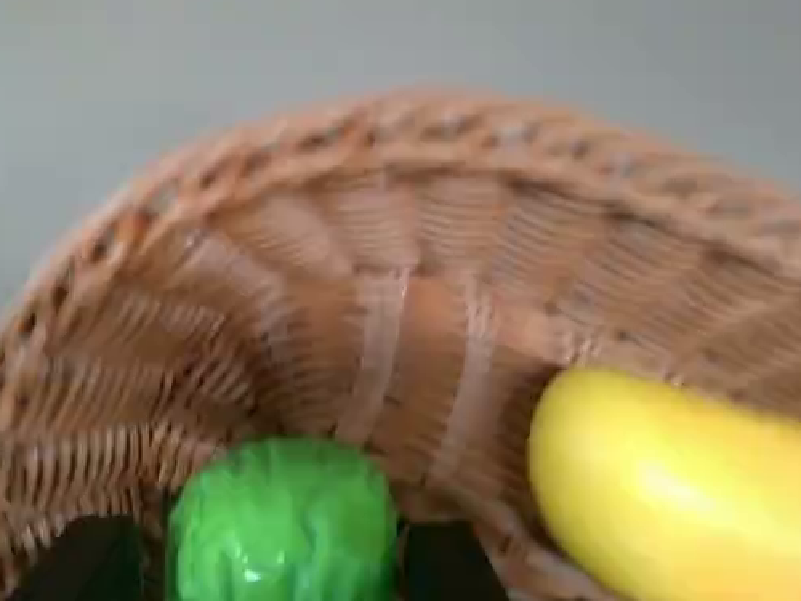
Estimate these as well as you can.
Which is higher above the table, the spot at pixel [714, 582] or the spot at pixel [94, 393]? the spot at pixel [714, 582]
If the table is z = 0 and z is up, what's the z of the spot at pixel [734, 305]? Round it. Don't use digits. two inches
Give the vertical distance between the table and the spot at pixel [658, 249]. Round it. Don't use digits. two inches
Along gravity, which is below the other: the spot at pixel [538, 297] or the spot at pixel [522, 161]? the spot at pixel [538, 297]
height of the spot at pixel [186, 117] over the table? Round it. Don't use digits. zero inches
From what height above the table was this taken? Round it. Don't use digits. eight inches
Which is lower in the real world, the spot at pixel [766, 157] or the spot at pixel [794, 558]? the spot at pixel [766, 157]
